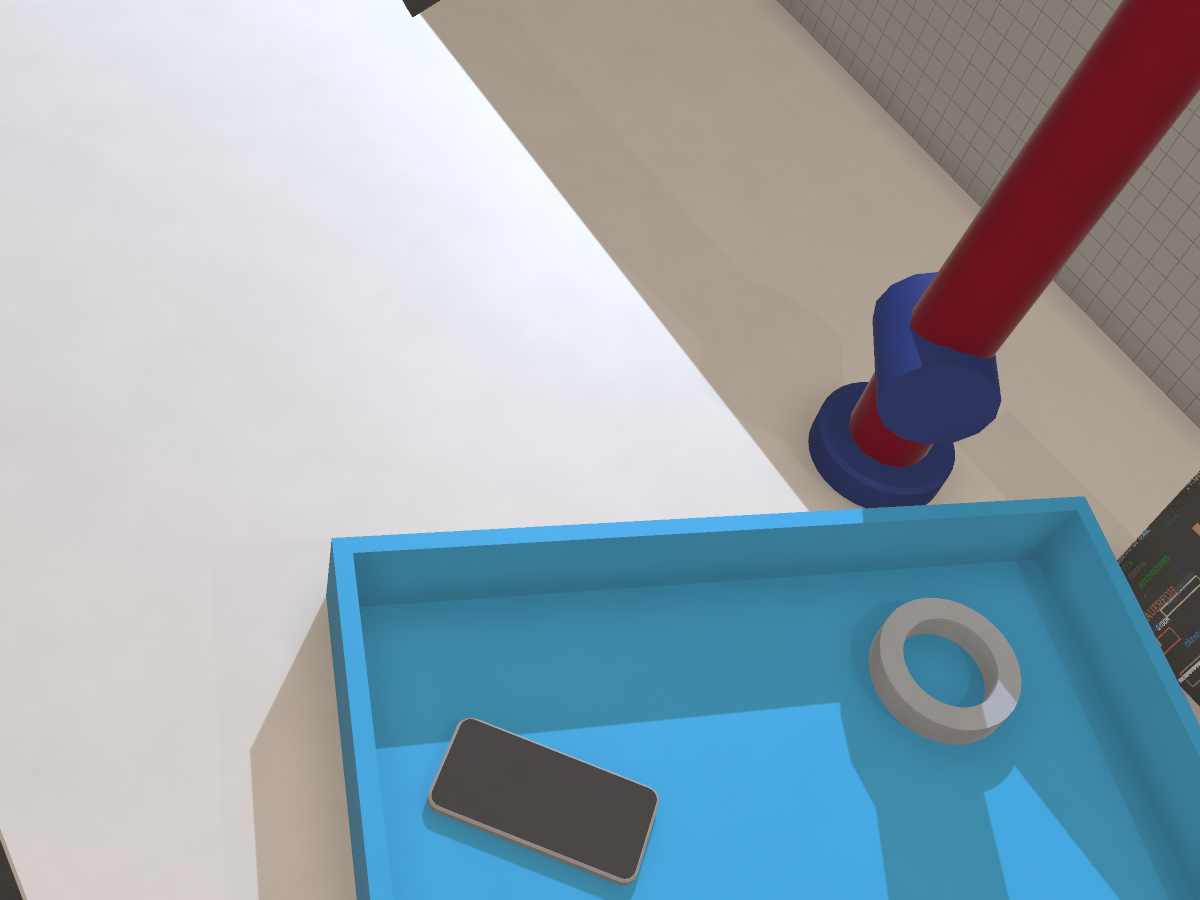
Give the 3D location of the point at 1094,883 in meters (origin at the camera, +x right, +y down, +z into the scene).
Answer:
(0.352, 0.308, 0.958)

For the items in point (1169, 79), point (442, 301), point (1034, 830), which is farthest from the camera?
point (442, 301)

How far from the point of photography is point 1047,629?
1089 millimetres

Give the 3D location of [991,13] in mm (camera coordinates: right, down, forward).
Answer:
(387, -431, 1331)

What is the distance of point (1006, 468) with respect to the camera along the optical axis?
1.194 meters

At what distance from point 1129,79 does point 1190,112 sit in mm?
416

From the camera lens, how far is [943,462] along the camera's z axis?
3.721 feet

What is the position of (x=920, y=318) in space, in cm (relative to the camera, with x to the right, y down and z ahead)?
(24.4, -10.0, 102.4)

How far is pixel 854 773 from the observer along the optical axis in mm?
972

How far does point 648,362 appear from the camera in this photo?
1182mm

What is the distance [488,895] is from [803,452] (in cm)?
47.6

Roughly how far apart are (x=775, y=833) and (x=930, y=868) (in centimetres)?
11.3

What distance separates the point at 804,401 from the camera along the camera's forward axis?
46.97 inches

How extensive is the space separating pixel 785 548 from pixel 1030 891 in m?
0.296

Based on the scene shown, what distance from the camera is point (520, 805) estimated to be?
895 mm

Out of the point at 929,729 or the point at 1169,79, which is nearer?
the point at 1169,79

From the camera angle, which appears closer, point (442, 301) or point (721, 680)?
point (721, 680)

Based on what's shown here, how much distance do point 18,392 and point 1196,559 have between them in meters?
0.907

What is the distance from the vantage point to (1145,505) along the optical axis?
120.2cm

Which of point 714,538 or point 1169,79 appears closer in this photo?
point 1169,79

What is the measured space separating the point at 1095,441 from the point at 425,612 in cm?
65.0

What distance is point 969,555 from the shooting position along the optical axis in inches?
43.38

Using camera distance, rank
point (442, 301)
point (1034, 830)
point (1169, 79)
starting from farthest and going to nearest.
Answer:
point (442, 301) > point (1034, 830) > point (1169, 79)
